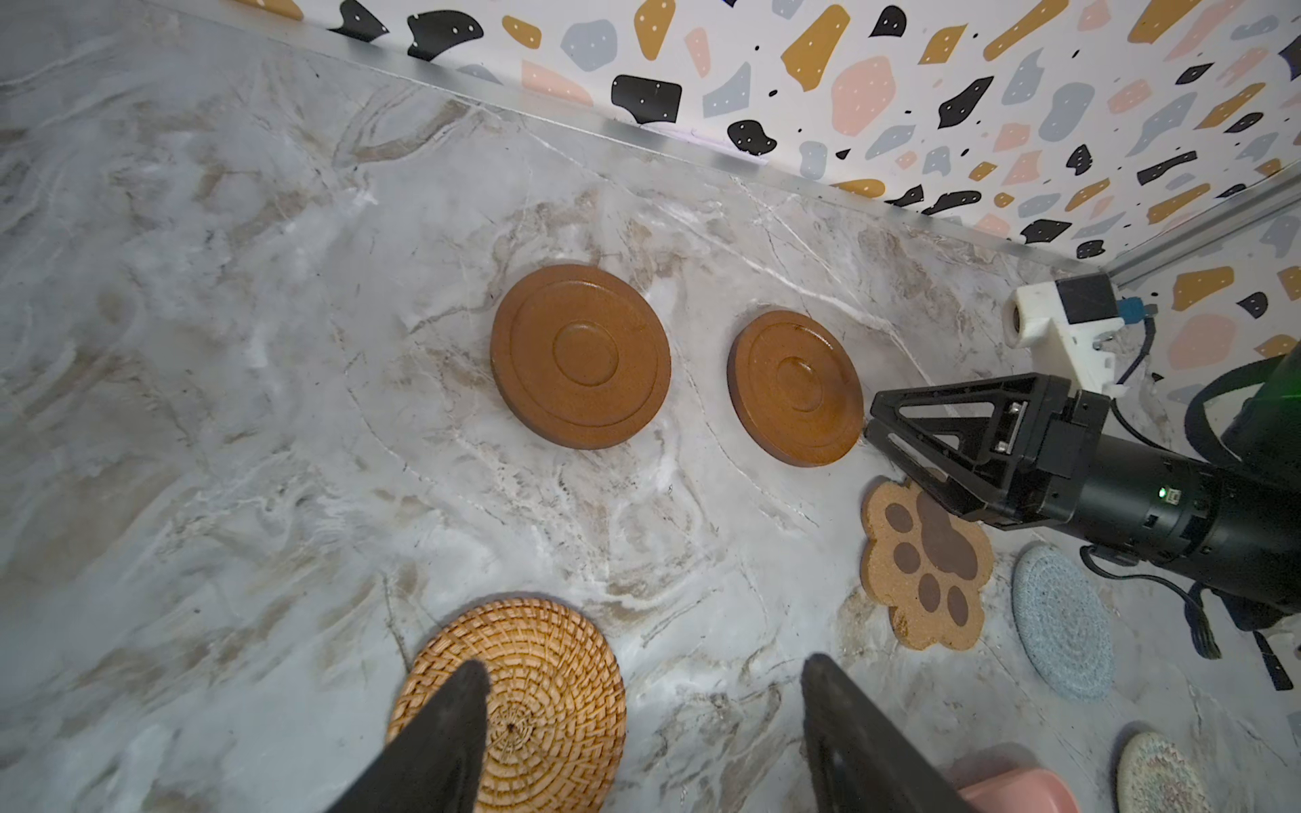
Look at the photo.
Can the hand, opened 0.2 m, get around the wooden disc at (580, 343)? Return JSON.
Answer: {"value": true}
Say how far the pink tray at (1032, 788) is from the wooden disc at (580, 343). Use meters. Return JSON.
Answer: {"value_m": 0.398}
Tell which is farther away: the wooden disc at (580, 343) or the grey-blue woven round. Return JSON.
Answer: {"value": "grey-blue woven round"}
